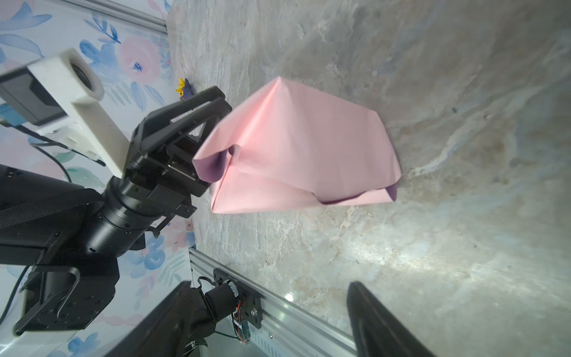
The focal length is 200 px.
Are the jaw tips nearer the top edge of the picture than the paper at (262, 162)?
No.
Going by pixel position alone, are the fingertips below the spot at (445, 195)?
Yes.
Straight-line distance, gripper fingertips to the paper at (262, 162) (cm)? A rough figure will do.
It measures 7 centimetres.
